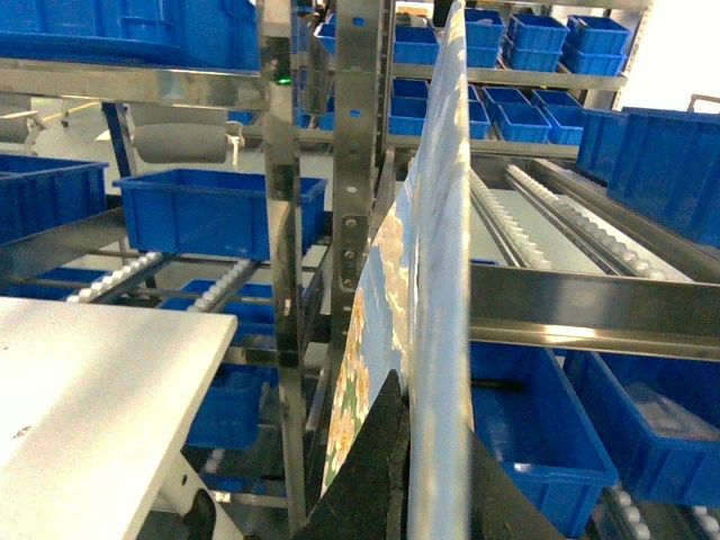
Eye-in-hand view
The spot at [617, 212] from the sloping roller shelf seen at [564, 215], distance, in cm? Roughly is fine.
Straight line: 9 cm.
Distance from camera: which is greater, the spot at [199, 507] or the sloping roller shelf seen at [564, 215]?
It's the sloping roller shelf seen at [564, 215].
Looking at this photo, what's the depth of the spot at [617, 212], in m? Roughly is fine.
About 0.84 m.
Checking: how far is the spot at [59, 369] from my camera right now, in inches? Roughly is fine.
It's 22 in away.
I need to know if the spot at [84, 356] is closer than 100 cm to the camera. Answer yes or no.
Yes
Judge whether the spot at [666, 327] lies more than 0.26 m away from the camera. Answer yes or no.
Yes
